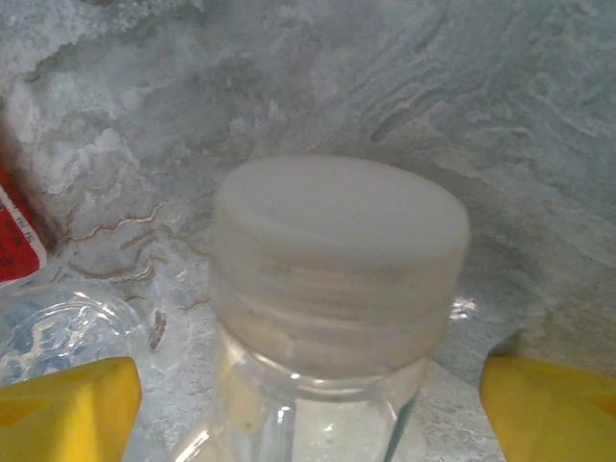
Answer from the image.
**Is the surface at (62, 267) located more distant from the camera compared to the surface at (162, 40)? Yes or no?**
Yes.

**Which is at a greater distance from the camera, the surface at (265, 447) or the surface at (310, 236)? Use a full sentence.**
Of the surface at (265, 447) and the surface at (310, 236), the one with the larger depth is the surface at (265, 447).

**Can you measure the surface at (162, 40) to the surface at (73, 97)? Give it in cm. Use a full sentence.**
The surface at (162, 40) and the surface at (73, 97) sit about 4.3 cm from each other.

